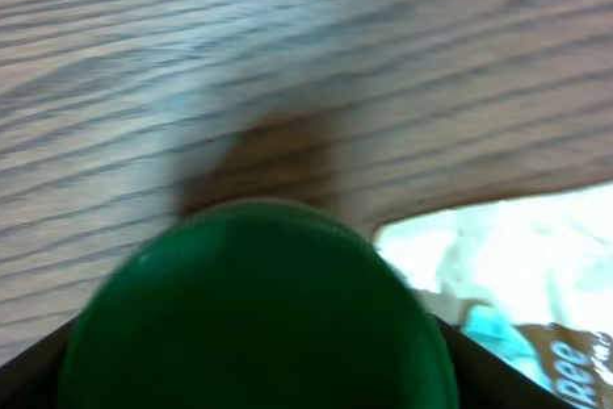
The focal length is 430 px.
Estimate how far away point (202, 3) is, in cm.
14.0
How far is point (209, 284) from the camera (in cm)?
6.8
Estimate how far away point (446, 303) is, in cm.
14.6
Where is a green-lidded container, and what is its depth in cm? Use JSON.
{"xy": [257, 318], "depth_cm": 6.7}
